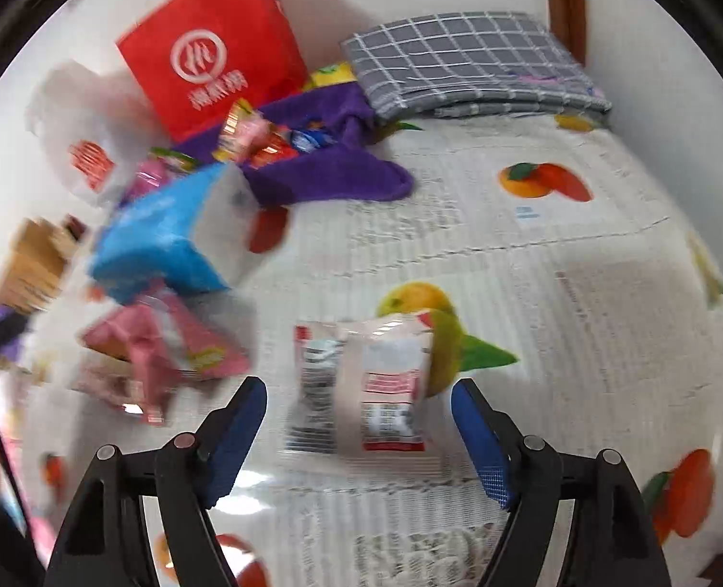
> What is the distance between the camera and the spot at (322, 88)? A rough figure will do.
33 cm
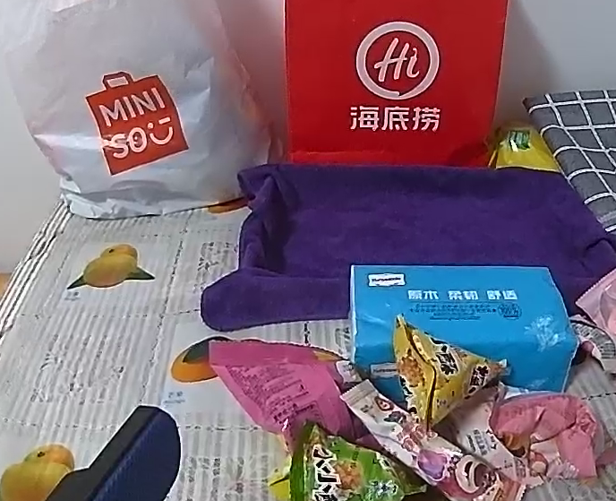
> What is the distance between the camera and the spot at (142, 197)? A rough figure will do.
58 cm
